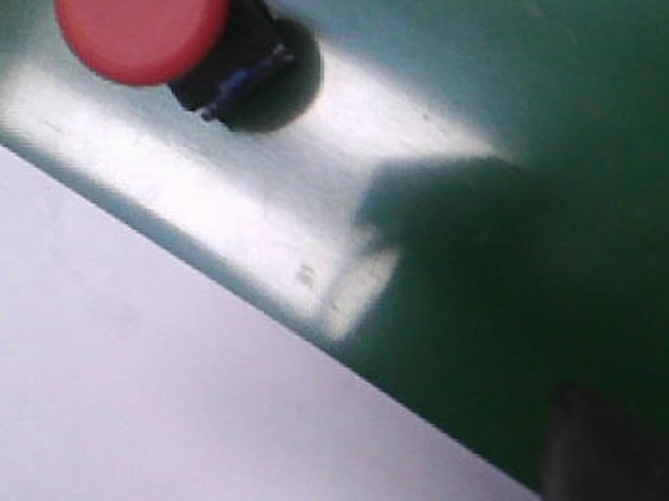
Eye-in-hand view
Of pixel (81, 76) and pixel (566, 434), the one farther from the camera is pixel (81, 76).
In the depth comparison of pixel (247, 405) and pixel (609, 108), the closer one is pixel (609, 108).
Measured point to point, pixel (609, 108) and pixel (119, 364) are 0.20 m apart.
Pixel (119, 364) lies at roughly 0.34 m from the camera.
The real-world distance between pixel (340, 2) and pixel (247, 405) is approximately 0.15 m.
